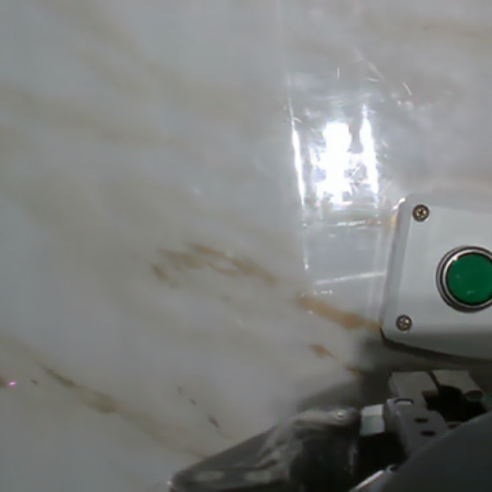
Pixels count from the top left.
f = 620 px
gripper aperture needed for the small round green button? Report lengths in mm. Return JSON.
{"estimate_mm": 24}
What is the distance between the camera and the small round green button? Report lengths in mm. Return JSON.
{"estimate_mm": 283}
